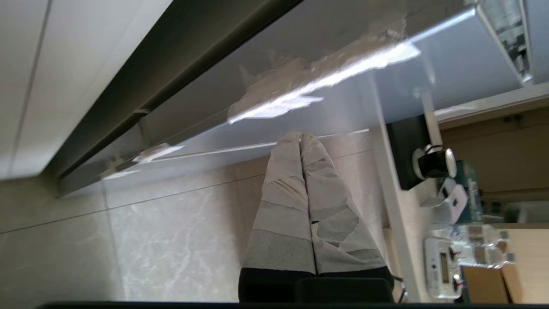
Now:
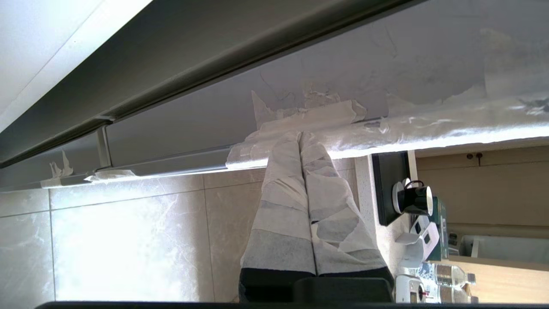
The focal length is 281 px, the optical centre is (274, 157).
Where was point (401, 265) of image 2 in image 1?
[430, 228]
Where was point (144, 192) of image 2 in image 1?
[182, 187]
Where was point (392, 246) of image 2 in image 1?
[417, 210]
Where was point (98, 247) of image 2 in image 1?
[150, 239]
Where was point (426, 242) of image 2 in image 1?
[454, 205]
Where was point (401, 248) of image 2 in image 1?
[428, 212]
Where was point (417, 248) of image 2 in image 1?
[446, 212]
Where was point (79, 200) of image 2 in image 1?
[129, 199]
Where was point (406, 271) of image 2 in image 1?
[435, 233]
